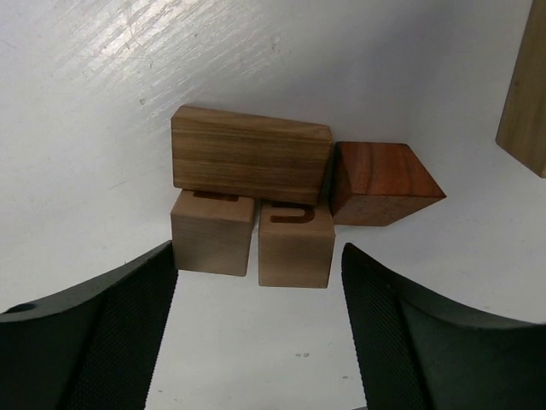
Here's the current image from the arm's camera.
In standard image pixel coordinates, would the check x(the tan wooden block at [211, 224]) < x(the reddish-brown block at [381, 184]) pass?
yes
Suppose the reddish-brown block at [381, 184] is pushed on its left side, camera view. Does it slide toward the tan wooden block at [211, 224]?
no
